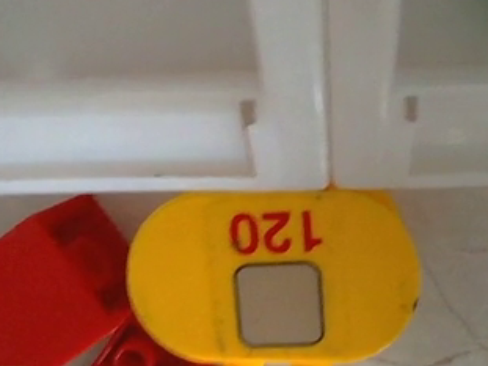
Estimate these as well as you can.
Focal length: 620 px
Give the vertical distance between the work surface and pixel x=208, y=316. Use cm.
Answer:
3.2 centimetres
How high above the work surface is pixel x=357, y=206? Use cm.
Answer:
3.2 centimetres
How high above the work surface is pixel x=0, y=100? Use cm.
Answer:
4.6 centimetres
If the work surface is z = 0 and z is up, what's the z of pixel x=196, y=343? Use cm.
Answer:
3.2 centimetres
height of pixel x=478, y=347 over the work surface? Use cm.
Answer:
0.0 centimetres
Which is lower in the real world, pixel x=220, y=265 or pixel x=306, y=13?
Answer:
pixel x=220, y=265
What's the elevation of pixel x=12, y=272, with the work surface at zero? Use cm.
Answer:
3.2 centimetres
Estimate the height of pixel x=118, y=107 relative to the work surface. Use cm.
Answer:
4.6 centimetres
